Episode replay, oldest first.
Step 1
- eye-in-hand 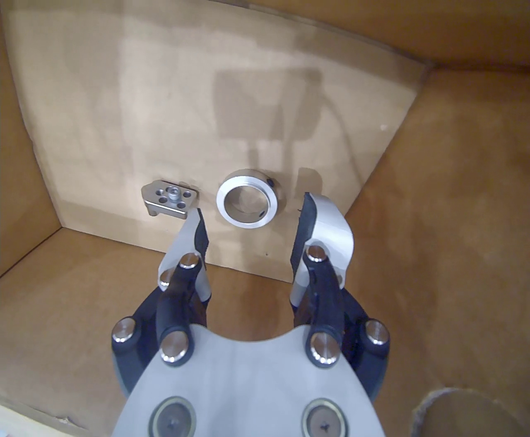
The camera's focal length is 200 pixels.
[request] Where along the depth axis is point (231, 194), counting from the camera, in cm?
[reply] 17.3 cm
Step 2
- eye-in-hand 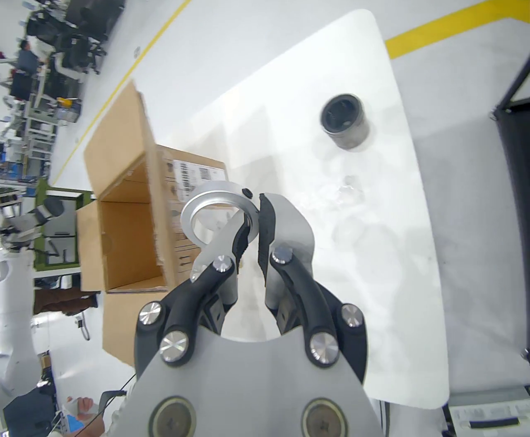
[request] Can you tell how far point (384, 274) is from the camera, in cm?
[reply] 27.0 cm
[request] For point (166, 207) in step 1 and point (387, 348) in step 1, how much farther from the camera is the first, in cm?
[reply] 9.6 cm
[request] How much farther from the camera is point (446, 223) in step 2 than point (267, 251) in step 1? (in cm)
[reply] 43.2 cm
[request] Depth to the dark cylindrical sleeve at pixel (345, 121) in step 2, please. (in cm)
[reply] 24.5 cm
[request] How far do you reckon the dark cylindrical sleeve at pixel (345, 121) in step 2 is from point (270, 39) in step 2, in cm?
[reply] 127.6 cm
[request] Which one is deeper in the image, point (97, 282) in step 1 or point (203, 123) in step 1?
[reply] point (97, 282) in step 1
